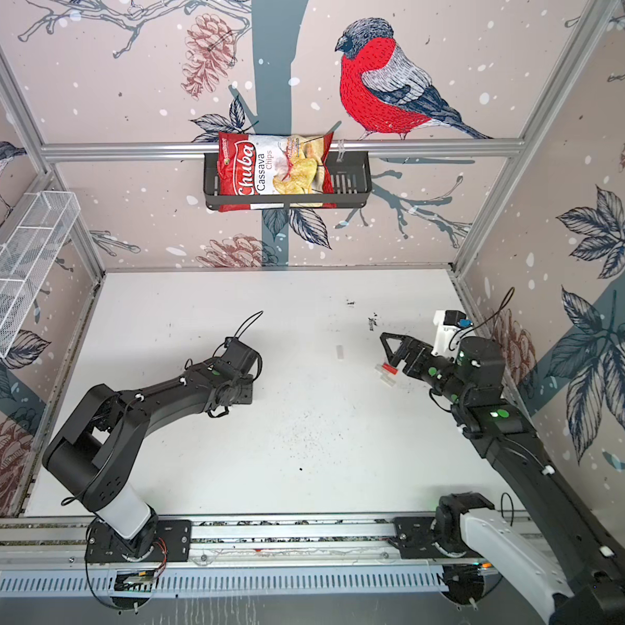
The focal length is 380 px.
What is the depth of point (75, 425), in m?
0.473
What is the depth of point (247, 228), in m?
1.172
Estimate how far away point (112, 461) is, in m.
0.450
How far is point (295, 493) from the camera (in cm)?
80.9
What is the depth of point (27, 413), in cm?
91.1
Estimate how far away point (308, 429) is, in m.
0.897
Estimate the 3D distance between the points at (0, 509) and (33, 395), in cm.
24.9
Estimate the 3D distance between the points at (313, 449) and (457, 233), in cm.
80.4
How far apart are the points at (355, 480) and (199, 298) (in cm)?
65.3
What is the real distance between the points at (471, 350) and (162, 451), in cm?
67.9
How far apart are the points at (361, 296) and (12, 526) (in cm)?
102.6
